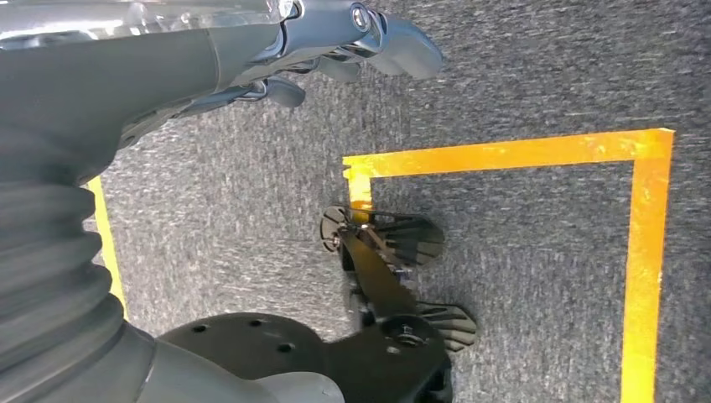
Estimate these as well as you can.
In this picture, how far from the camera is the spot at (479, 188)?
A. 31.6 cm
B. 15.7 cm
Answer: A. 31.6 cm
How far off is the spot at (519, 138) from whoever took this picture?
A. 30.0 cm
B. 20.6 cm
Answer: A. 30.0 cm
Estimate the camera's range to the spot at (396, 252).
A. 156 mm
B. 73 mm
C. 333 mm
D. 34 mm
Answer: C. 333 mm
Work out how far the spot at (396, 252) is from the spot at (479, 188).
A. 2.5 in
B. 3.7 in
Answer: B. 3.7 in
